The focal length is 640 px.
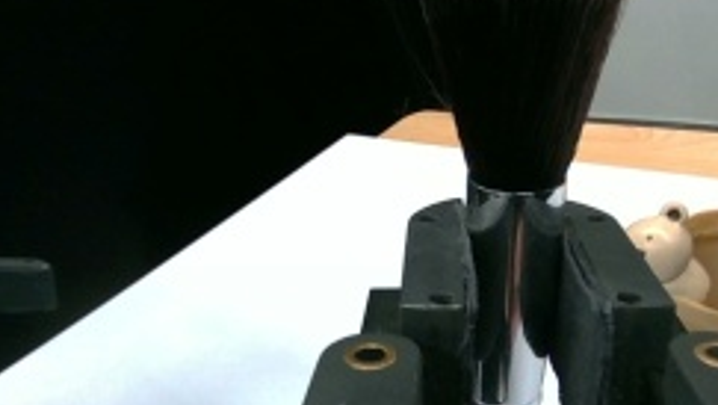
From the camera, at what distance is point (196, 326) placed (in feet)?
1.559

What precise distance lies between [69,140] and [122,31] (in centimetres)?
23.7

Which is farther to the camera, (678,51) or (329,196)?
(678,51)

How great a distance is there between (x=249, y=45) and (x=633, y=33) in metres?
0.904

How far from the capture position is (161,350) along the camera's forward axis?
465 millimetres

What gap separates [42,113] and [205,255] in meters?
0.853

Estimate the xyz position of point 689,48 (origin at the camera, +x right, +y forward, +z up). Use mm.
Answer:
(764, 1398, 357)

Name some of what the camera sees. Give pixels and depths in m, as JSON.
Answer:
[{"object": "large brush", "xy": [515, 84], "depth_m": 0.072}, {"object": "big makeup brush", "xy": [515, 140], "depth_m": 0.074}]

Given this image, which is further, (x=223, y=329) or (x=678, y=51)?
(x=678, y=51)

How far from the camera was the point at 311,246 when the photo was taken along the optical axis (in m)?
0.513

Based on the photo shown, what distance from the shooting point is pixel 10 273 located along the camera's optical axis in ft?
1.035

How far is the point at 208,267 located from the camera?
54.3cm

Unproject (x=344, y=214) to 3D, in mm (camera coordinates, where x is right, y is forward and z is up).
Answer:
(-10, 542, -10)

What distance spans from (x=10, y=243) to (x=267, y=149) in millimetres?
561

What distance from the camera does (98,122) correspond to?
132.4 cm

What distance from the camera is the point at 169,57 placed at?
4.587 ft

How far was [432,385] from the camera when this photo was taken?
2.77 inches

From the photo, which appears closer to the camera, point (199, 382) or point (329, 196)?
point (199, 382)
